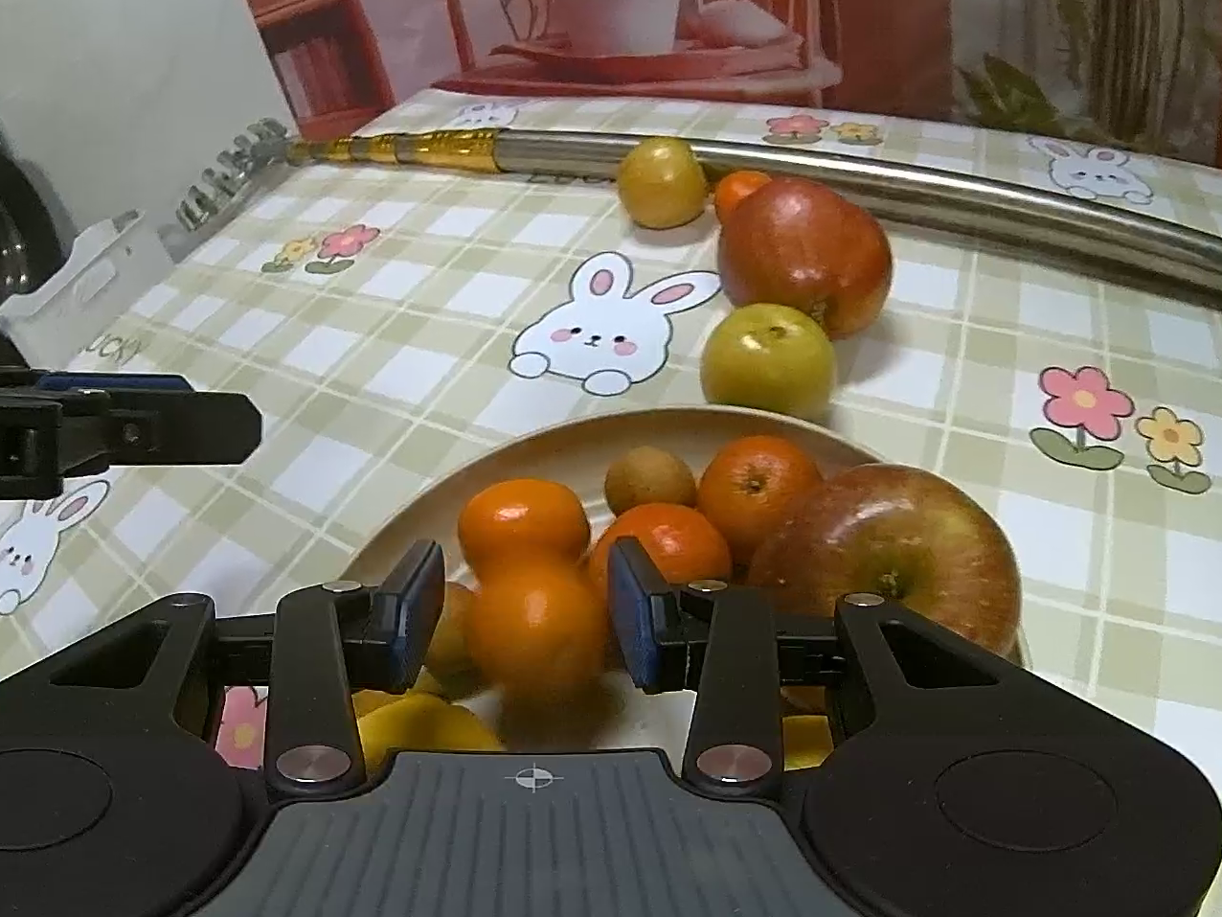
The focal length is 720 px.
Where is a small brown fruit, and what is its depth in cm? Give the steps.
Position in the image: (650, 479)
Edge pixels: (603, 484), (693, 473)
Size in the image = √((693 − 603)² + (484 − 473)²) = 91 px
Real size ≈ 2.7 cm
Depth = focal length × real size / size in the image = 720 × 2.7 / 91 = 21.4 cm
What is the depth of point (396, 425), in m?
0.300
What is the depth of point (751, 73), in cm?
63.6
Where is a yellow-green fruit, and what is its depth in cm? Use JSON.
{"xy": [767, 361], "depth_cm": 22.1}
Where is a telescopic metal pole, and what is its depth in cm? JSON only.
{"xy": [942, 192], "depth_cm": 29.1}
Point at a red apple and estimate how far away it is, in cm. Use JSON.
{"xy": [885, 561], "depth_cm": 13.3}
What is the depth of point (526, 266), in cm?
36.9
